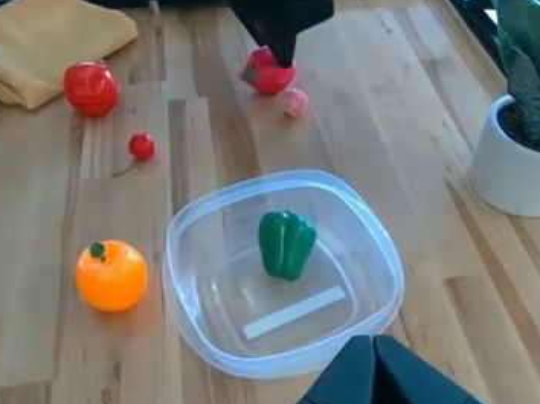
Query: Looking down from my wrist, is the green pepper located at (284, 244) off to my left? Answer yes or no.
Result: yes
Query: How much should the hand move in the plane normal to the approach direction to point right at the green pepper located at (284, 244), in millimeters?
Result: Move 44 millimeters to the left and 64 millimeters down.
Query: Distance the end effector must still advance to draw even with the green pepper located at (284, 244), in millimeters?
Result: About 285 millimeters, forward only.
